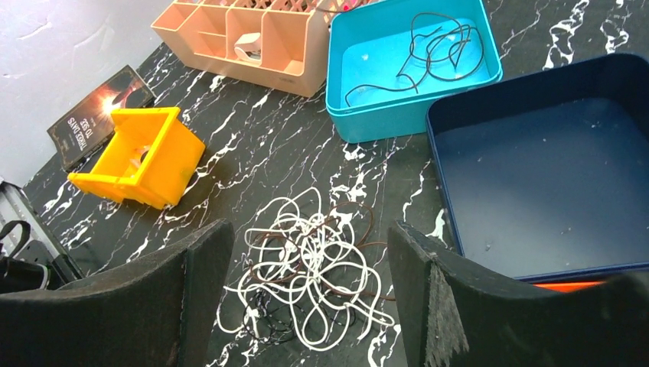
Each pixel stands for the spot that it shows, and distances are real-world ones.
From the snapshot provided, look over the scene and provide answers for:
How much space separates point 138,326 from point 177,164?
1.359 ft

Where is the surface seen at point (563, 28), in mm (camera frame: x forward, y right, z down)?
(387, 282, -187)

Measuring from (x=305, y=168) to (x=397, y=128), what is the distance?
0.12 metres

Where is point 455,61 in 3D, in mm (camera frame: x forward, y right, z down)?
(414, 164, -157)

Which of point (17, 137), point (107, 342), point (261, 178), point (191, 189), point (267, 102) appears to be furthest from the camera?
point (17, 137)

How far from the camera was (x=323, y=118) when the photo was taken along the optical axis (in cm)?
44.7

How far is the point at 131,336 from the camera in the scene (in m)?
0.07

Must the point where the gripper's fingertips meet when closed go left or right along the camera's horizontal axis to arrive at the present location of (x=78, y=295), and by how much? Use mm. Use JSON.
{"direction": "left", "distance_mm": 38}

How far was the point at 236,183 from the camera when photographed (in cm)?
44.1

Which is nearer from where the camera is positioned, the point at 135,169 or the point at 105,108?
the point at 135,169

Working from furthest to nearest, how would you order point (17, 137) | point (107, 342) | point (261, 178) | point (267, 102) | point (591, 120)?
1. point (17, 137)
2. point (267, 102)
3. point (261, 178)
4. point (591, 120)
5. point (107, 342)

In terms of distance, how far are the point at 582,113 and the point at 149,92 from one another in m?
0.66

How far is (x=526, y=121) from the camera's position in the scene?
0.34 metres

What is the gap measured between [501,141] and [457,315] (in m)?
0.32

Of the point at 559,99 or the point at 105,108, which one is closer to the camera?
the point at 559,99

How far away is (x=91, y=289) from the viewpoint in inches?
2.69

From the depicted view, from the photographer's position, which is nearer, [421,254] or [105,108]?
[421,254]

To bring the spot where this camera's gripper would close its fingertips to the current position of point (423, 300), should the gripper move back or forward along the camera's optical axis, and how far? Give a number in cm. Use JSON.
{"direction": "back", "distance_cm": 5.2}

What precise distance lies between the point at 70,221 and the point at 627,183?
2.349 ft

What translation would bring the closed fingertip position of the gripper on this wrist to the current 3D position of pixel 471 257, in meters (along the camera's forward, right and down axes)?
(0.148, 0.140, 0.046)

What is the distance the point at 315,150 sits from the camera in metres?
0.42

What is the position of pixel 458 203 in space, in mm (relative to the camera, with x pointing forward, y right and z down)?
(325, 131, 16)

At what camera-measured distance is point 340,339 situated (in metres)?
0.30

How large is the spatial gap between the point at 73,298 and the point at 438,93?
0.34 metres

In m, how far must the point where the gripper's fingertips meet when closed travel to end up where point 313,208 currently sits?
0.23

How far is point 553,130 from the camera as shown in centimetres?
32.8

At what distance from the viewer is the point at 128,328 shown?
7.0cm
